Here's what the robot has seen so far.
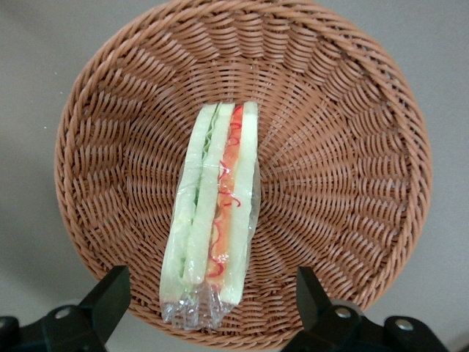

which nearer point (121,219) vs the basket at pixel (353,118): the basket at pixel (353,118)
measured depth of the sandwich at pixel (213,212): 181 mm
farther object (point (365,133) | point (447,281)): point (447,281)
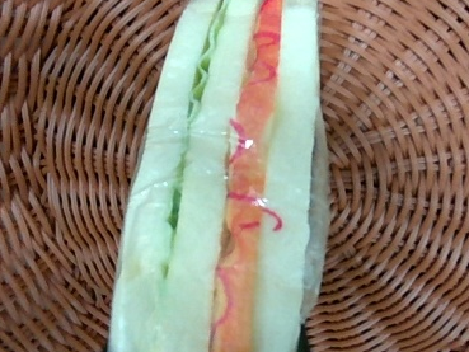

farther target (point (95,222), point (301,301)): point (95,222)
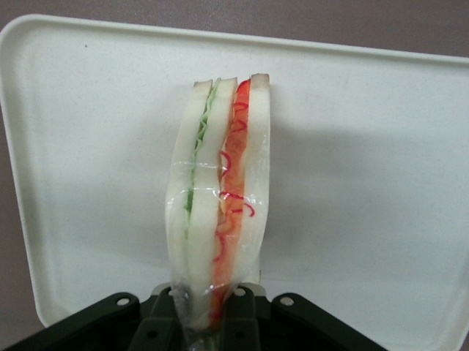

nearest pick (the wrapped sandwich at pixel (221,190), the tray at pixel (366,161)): the wrapped sandwich
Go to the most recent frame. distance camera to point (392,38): 185 mm
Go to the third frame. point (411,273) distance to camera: 242 mm
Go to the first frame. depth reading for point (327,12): 185 mm
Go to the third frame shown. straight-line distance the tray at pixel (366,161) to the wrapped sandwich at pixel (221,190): 135 mm
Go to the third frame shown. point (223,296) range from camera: 113 mm
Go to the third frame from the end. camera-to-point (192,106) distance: 248 mm
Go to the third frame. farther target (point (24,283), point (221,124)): point (24,283)
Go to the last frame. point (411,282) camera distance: 245 mm
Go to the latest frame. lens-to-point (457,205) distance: 222 mm
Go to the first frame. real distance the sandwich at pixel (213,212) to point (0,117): 247 mm
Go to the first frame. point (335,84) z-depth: 222 mm
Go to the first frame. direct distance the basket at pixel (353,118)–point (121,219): 230 mm
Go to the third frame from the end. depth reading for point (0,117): 275 mm
